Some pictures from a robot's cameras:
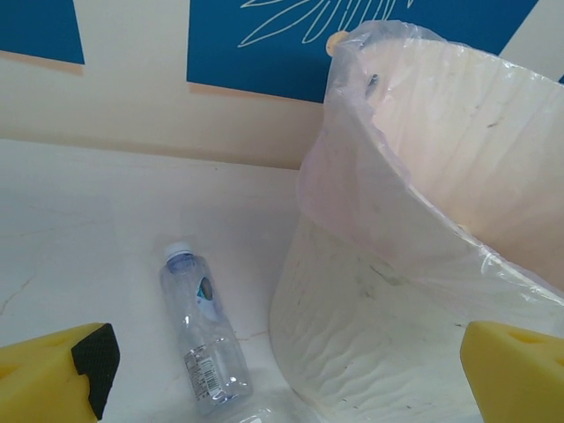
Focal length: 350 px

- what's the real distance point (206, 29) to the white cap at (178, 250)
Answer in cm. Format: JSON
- {"answer_cm": 27}
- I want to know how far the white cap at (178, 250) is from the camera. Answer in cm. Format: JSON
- {"answer_cm": 39}
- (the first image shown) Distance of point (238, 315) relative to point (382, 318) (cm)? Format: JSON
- {"answer_cm": 24}
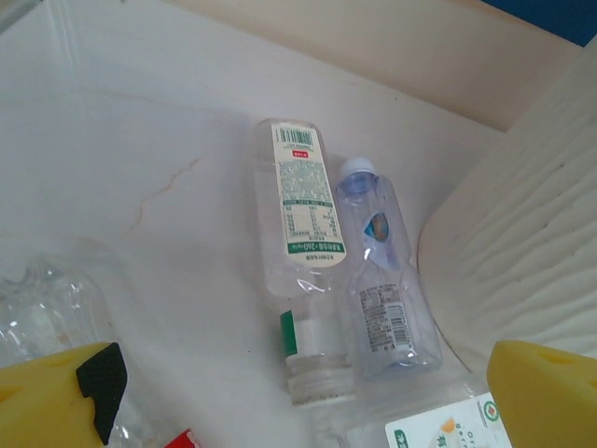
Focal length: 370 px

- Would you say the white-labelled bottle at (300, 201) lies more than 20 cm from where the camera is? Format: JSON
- {"answer": true}
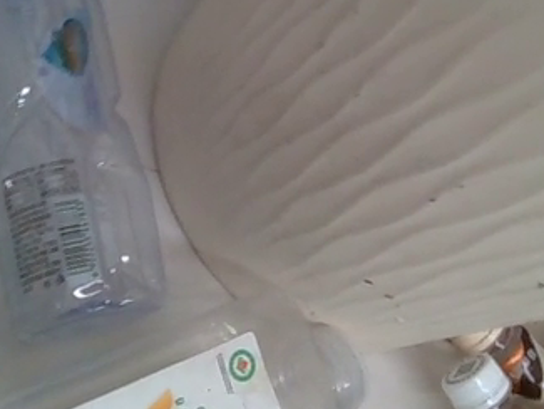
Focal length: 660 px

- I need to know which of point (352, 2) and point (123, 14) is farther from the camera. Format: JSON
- {"answer": "point (123, 14)"}
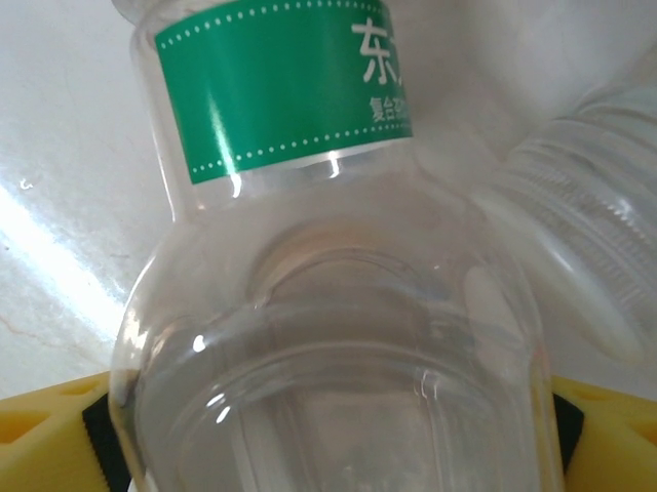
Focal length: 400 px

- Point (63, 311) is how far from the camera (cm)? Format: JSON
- {"answer_cm": 10}
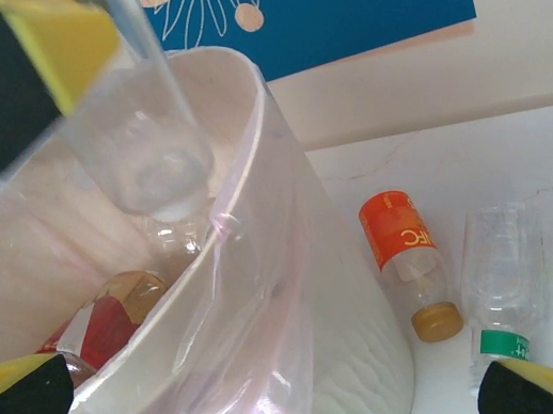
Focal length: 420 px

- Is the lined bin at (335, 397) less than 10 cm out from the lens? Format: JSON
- {"answer": false}
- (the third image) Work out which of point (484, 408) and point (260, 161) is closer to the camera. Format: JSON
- {"answer": "point (260, 161)"}
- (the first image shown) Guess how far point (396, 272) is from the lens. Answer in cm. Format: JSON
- {"answer_cm": 17}
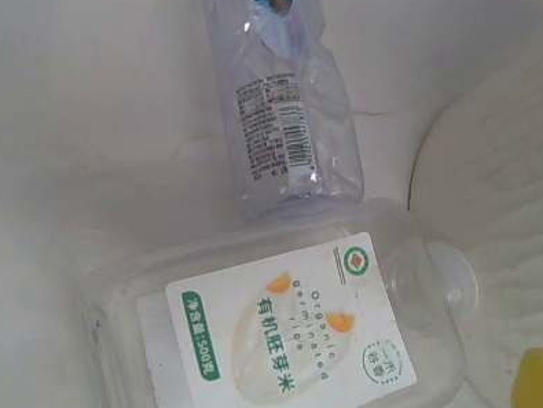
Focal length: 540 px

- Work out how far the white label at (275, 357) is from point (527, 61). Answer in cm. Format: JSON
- {"answer_cm": 18}
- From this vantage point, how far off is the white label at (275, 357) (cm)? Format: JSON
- {"answer_cm": 19}
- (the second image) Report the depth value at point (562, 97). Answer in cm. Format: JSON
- {"answer_cm": 21}
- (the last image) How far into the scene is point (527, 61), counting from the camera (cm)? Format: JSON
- {"answer_cm": 25}
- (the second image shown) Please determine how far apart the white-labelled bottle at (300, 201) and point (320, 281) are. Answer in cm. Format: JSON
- {"answer_cm": 5}
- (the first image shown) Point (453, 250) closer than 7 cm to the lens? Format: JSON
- {"answer": false}
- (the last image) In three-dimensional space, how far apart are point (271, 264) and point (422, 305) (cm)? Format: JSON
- {"answer_cm": 7}
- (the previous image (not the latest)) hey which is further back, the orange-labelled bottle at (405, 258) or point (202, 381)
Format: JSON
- {"answer": "orange-labelled bottle at (405, 258)"}
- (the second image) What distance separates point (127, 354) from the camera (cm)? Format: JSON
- {"answer_cm": 22}
